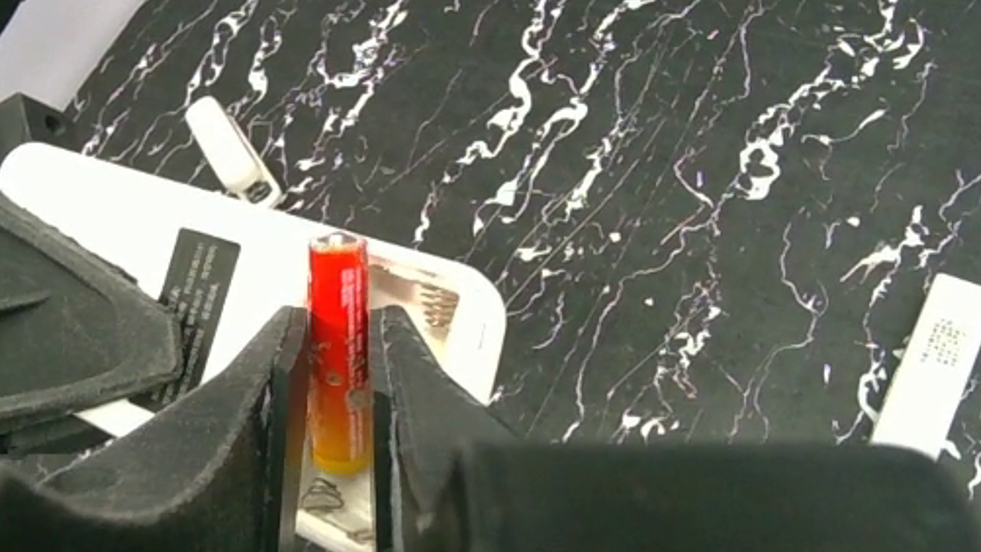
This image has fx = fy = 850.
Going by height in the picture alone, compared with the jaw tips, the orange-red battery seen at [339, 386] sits lower.
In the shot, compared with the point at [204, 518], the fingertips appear higher.
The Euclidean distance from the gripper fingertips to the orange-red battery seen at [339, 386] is 1 cm.
